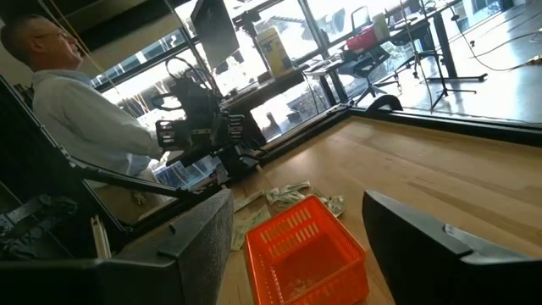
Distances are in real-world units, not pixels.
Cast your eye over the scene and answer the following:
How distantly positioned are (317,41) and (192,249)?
3.190 m

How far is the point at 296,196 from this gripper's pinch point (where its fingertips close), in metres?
0.412

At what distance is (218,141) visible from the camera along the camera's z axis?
59.9 cm

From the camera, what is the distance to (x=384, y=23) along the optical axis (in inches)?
90.20

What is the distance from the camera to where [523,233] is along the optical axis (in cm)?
25.8

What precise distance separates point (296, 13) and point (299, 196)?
2858mm

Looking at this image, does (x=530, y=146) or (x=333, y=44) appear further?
(x=333, y=44)

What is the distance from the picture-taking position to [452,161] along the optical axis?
0.399 metres

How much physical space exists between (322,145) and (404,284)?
61.1 centimetres

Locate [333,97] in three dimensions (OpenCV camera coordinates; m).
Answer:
(0.542, -0.534, 2.586)

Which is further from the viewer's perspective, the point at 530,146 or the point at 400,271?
the point at 530,146

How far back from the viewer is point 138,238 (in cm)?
77.0

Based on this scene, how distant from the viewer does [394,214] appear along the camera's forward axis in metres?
0.083

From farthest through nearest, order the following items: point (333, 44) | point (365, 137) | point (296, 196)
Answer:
point (333, 44)
point (365, 137)
point (296, 196)

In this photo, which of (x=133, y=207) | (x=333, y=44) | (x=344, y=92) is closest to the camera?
(x=133, y=207)

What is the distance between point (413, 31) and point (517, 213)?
282.6cm

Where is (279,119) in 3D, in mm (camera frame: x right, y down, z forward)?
(47, -372, 2946)

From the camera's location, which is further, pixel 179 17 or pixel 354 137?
pixel 179 17

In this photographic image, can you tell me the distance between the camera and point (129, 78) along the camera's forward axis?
3.026m

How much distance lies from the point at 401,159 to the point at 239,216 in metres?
0.319

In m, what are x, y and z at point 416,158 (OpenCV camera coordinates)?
(0.230, 0.007, 0.448)

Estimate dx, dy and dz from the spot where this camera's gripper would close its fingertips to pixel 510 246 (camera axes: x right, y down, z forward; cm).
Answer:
(20.7, 6.8, 14.4)

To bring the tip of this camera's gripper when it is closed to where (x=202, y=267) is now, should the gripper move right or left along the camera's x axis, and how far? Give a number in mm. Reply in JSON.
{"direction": "left", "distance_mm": 30}

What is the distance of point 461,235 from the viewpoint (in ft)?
0.227

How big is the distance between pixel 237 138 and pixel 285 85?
2.415 feet

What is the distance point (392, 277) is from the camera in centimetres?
8.5

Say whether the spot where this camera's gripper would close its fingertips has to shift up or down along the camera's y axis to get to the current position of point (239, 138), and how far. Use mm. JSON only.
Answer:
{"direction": "up", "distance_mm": 53}
